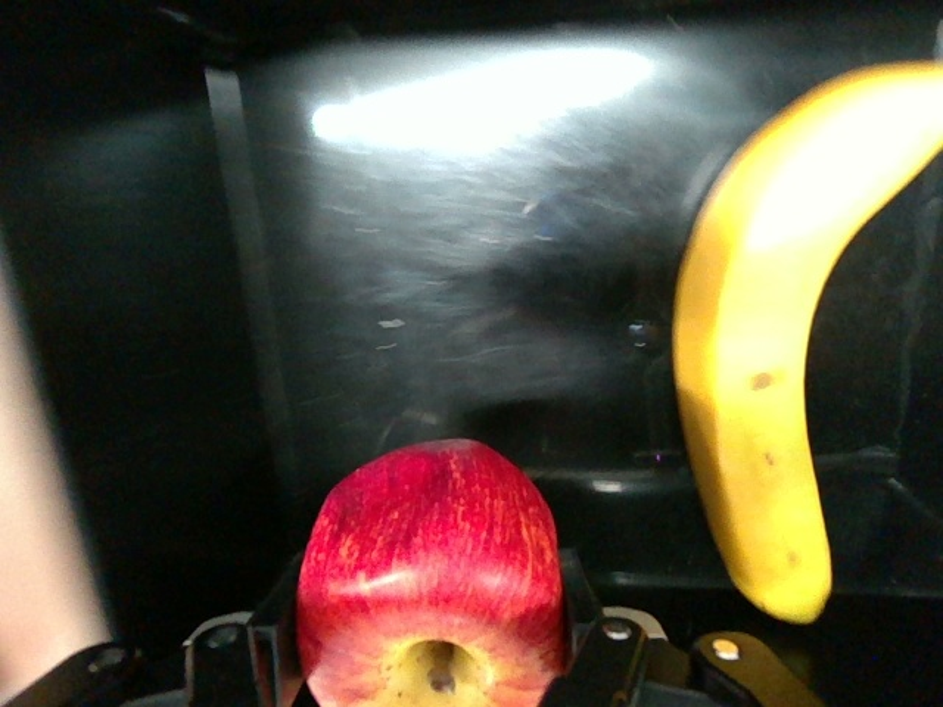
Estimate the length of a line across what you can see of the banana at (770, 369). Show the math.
True size ≈ 17.0 cm
Opposite edges: (723, 558), (845, 74)
Apparent size = √((845 - 723)² + (558 - 74)²) = 499 px
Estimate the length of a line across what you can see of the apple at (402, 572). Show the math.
True size ≈ 6.0 cm
Opposite edges: (301, 572), (560, 572)
Apparent size = 560 - 301 = 259 px
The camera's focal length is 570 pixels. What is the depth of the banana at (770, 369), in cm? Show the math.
Depth = focal length · true size / apparent size = 570 · 17.0 / 499 = 19.4 cm
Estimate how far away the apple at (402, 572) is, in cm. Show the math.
Depth = focal length · true size / apparent size = 570 · 6.0 / 259 = 13.2 cm
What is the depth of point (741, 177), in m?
0.172
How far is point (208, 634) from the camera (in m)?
0.113
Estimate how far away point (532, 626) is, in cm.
12.3
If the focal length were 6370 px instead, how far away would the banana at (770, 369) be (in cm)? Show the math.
Depth = focal length · true size / apparent size = 6370 · 17.0 / 499 = 217.0 cm
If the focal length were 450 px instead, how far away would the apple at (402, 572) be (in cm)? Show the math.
Depth = focal length · true size / apparent size = 450 · 6.0 / 259 = 10.4 cm
